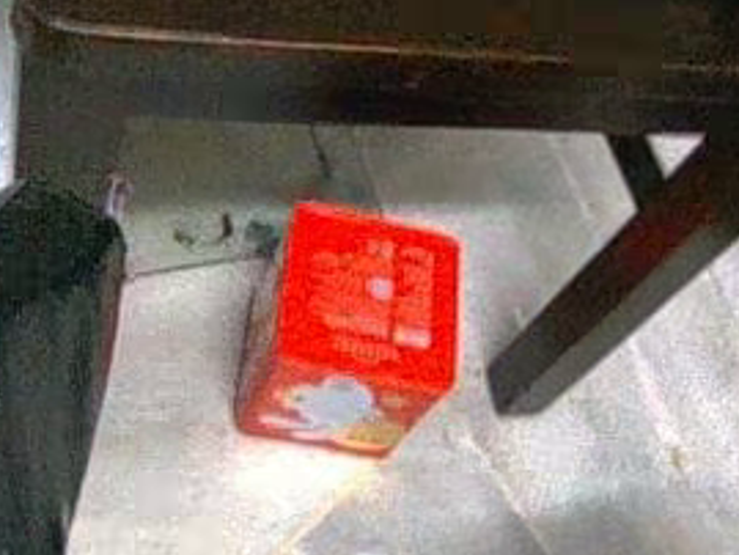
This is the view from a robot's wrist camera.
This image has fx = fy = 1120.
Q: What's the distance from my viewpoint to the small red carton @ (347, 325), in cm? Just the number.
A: 66.8
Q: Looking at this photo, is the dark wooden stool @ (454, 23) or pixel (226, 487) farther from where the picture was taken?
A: pixel (226, 487)
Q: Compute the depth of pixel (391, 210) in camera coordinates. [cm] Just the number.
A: 85.7
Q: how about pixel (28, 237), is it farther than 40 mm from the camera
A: Yes.
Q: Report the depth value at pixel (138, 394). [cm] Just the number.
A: 75.9
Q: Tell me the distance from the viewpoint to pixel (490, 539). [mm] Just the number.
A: 791
